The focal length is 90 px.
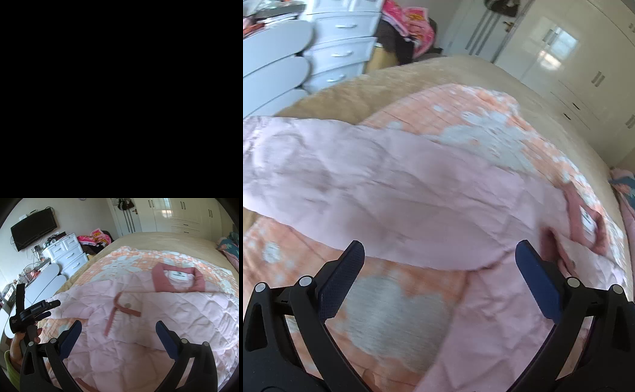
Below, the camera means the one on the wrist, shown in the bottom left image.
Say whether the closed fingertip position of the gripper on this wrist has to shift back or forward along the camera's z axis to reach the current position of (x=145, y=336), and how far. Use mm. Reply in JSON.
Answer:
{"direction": "forward", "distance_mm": 52}

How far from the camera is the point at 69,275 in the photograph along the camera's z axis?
4.012ft

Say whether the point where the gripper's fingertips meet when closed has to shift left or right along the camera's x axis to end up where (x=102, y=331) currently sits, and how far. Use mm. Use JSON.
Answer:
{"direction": "left", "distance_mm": 45}

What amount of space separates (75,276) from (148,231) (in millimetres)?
2294

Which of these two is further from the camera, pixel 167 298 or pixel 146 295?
pixel 146 295

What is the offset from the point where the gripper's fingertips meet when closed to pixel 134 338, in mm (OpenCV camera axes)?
(34, 56, 56)

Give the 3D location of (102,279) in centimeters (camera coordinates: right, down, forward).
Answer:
(-8.0, -8.2, 44.7)

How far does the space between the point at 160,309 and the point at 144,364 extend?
137 millimetres

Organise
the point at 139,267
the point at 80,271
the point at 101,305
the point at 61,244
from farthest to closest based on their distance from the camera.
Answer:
the point at 61,244
the point at 80,271
the point at 139,267
the point at 101,305

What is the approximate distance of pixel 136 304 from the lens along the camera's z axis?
0.765 feet

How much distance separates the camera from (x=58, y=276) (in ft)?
3.317

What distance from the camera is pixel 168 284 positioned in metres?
0.285

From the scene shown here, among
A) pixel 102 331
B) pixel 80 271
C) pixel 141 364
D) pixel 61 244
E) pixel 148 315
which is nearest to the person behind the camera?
pixel 141 364

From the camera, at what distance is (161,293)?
24.2cm

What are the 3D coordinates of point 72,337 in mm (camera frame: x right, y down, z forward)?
(-49, 44, 81)

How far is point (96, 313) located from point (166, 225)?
8.243 feet

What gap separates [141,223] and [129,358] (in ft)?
8.679

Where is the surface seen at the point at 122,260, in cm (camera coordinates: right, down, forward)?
(2.3, -22.1, 54.3)

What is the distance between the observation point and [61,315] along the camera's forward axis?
0.989 feet

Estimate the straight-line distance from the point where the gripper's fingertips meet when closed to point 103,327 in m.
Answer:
0.131

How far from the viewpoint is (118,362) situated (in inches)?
6.66

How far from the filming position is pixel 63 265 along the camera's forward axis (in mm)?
1103

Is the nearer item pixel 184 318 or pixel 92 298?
pixel 184 318

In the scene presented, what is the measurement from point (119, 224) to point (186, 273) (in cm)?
321.9

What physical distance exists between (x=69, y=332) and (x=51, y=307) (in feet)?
0.521

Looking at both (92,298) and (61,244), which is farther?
(61,244)

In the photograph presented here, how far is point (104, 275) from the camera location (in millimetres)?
472
